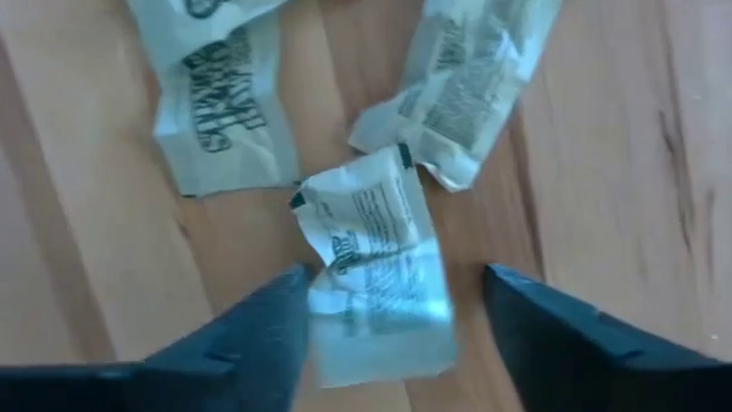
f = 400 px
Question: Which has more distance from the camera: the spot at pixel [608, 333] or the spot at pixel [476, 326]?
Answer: the spot at pixel [476, 326]

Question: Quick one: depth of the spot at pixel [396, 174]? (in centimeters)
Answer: 9.2 centimetres

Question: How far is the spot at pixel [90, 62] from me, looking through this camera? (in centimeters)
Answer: 10.3 centimetres

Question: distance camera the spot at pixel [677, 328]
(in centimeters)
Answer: 10.2 centimetres

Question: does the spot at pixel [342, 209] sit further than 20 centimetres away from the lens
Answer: no

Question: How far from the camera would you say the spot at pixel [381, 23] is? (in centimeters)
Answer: 9.4 centimetres

